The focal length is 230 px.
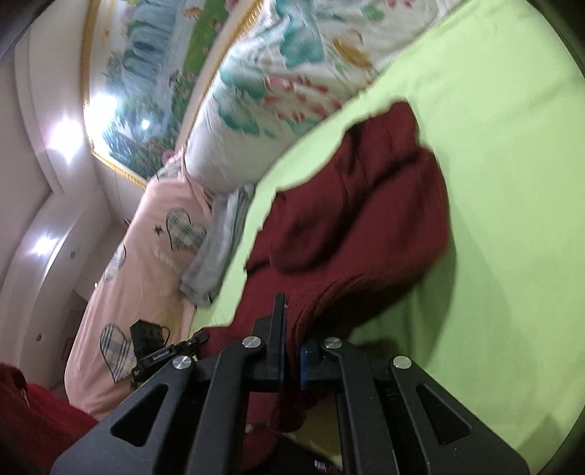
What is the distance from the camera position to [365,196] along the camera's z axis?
28.4cm

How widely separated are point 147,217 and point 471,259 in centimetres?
99.2

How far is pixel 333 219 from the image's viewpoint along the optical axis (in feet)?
0.98

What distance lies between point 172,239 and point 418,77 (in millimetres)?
964

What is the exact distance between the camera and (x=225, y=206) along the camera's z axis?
943 mm

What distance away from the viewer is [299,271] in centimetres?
34.7

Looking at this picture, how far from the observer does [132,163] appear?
1372 millimetres

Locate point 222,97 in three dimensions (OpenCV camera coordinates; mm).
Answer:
(-214, -458, 585)

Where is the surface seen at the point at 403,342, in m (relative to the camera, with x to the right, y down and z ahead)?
(0.090, 0.079, 0.148)

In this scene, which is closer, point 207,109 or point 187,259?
point 207,109

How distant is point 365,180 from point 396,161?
0.195 feet

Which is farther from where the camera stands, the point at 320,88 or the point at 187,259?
the point at 187,259

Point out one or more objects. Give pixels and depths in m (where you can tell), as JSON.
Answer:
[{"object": "sheet", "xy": [512, 182]}, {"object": "pink heart-print pillow", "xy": [146, 263], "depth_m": 0.725}]

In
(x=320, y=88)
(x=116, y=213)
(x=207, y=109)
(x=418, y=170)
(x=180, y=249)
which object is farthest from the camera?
(x=116, y=213)

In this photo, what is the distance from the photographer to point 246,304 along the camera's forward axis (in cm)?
45.3

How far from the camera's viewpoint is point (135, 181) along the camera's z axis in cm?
153.2

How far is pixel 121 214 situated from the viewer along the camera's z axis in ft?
7.98

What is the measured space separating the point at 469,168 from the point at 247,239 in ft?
2.14
